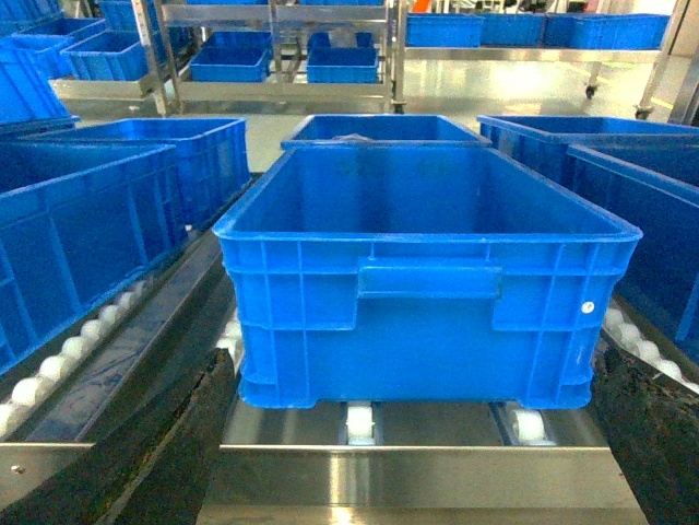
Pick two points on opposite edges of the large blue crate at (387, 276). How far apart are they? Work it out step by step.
Real size ≈ 29.4 cm
Endpoints: (230, 276), (620, 276)
Size in the image = 620 - 230 = 390 px
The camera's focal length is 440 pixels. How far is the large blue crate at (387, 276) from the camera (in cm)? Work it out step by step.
Depth = focal length × real size / size in the image = 440 × 29.4 / 390 = 33.2 cm
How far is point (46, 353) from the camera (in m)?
0.504
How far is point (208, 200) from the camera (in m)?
0.857
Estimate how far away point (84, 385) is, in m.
0.387
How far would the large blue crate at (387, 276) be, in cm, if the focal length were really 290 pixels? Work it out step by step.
Depth = focal length × real size / size in the image = 290 × 29.4 / 390 = 21.9 cm
